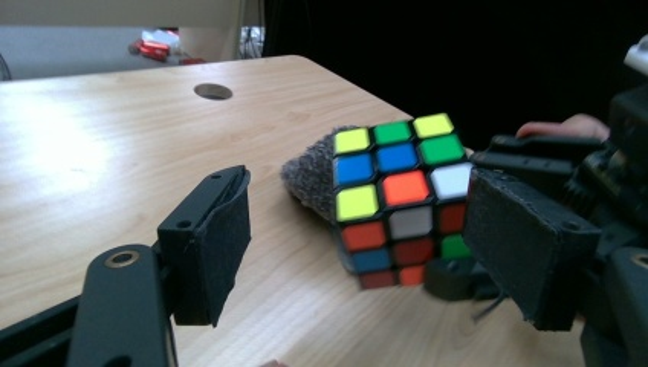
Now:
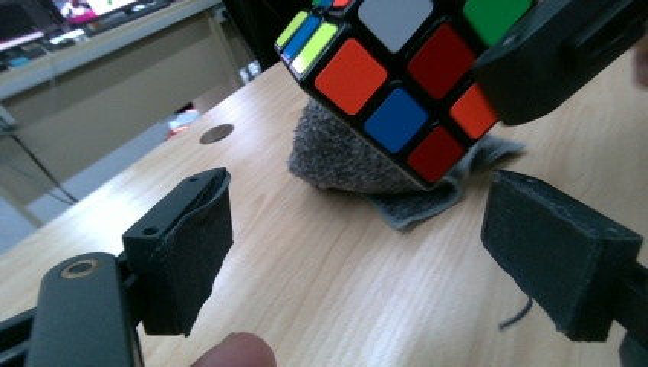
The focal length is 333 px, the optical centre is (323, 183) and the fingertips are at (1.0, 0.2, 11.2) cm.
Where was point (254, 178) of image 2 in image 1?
[237, 156]
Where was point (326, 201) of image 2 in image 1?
[295, 213]
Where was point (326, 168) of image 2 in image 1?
[316, 192]
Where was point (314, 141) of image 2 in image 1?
[320, 166]
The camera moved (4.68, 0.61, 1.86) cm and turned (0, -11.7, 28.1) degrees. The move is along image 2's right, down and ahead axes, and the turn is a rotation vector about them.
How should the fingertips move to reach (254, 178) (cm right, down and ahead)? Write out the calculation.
Match in image 1: (237, 156)
Lens distortion: small
Without the rotation = (237, 156) rotated by (0, 11.7, -28.1) degrees = (302, 183)
Parallax in x = 302 - 254 = 48 px
Pixels from centre = 302 - 323 = -21 px
Depth = (focal length * move right - pixels from centre * move ahead) / parallax = (333 * 4.68 - (-21) * 1.86) / 48 = (1558.44 - (-39.06)) / 48 = 1597.5 / 48 = 33.3 cm
Right of the camera = (x - centre x) * depth / focal length = (254 - 323) * 33.3 / 333 = -6.9 cm
Down from the camera = (y - centre y) * depth / focal length = (178 - 183) * 33.3 / 333 = -0.5 cm
Offset = (right, down, depth) - fingertips = (-6.9, -0.5, 33.3) - (1.0, 0.2, 11.2) = (-7.9, -0.7, 22.1) cm
Is that point where the fingertips would close? no
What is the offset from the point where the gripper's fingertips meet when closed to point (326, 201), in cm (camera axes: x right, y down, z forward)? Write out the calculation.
Match in image 1: (295, 213)
Lens distortion: small
Without the rotation = (295, 213) rotated by (0, 11.7, -28.1) degrees = (378, 206)
Parallax in x = 378 - 326 = 52 px
Pixels from centre = 378 - 323 = 55 px
Depth = (focal length * move right - pixels from centre * move ahead) / parallax = (333 * 4.68 - 55 * 1.86) / 52 = (1558.44 - 102.3) / 52 = 1456.14 / 52 = 28.0 cm
Right of the camera = (x - centre x) * depth / focal length = (326 - 323) * 28.0 / 333 = 0.3 cm
Down from the camera = (y - centre y) * depth / focal length = (201 - 183) * 28.0 / 333 = 1.5 cm
Offset = (right, down, depth) - fingertips = (0.3, 1.5, 28.0) - (1.0, 0.2, 11.2) = (-0.7, 1.3, 16.8) cm
Is that point where the fingertips would close? no
